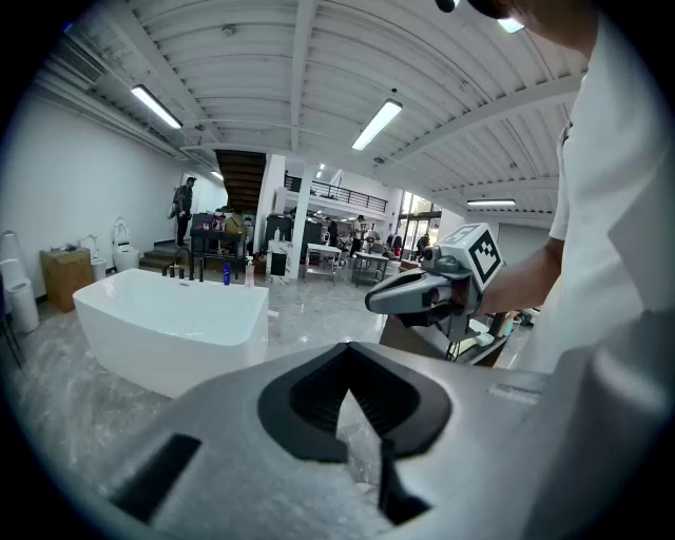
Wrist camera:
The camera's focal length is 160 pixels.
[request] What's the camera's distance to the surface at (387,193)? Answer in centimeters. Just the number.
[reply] 617.5
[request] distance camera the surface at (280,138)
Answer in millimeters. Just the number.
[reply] 2702
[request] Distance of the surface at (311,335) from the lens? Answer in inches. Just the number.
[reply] 67.9
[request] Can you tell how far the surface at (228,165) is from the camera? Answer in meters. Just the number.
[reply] 3.278
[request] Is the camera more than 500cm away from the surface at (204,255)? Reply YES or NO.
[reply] NO
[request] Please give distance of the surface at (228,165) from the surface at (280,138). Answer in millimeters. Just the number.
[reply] 1802
